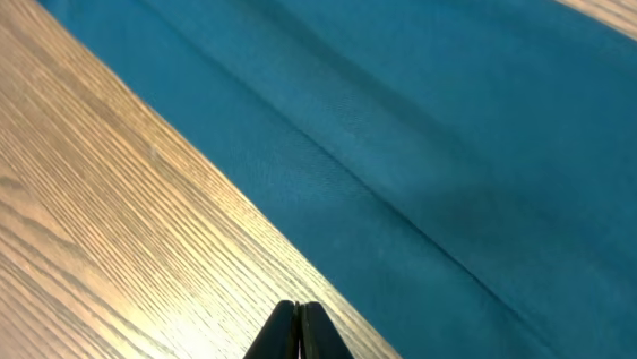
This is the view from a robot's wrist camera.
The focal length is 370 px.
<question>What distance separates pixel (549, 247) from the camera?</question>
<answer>Approx. 0.192 m</answer>
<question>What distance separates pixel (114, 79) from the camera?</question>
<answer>Approx. 0.262 m</answer>
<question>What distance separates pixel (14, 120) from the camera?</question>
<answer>Approx. 0.278 m</answer>
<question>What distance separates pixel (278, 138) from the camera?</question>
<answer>Approx. 0.229 m</answer>
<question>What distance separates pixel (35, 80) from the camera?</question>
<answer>Approx. 0.278 m</answer>
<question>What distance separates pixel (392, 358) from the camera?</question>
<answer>Approx. 0.201 m</answer>
